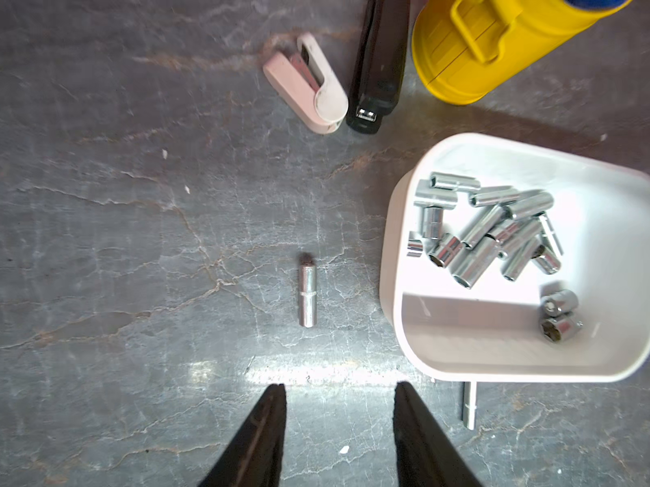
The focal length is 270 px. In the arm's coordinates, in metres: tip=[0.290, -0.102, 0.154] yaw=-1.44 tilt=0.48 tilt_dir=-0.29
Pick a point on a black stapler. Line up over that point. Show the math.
Black stapler: at (377, 67)
Spot straight below the gripper: (304, 301)
Error right in the image ~ 0.049 m
Error up in the image ~ 0.164 m
Image right, in the arm's axes = (cos(yaw), sin(yaw)) = (cos(-1.44), sin(-1.44)) = (0.130, -0.991)
Image up, in the arm's axes = (-sin(yaw), cos(yaw)) = (0.991, 0.130)
Move = error right * image right + error up * image up = 0.049 * (0.130, -0.991) + 0.164 * (0.991, 0.130) = (0.169, -0.027) m
Goal = tip + move = (0.290, -0.102) + (0.169, -0.027) = (0.459, -0.129) m
Length of the move = sqrt(0.169**2 + (-0.027)**2) = 0.171 m
Lined up to begin with (within 0.02 m)? 0.171 >= 0.02, so no
